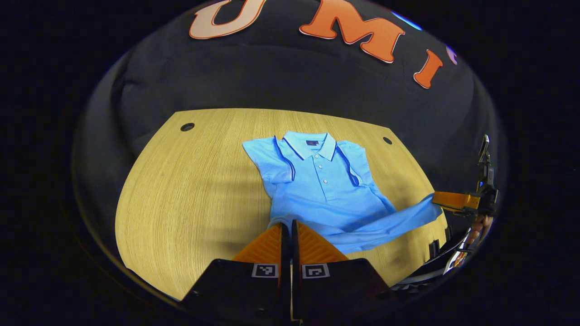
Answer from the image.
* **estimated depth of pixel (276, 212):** 26.5 cm
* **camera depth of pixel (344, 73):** 39.7 cm
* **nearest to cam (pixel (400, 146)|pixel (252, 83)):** pixel (252, 83)
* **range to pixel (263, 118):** 51.9 cm
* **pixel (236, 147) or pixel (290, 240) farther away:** pixel (236, 147)
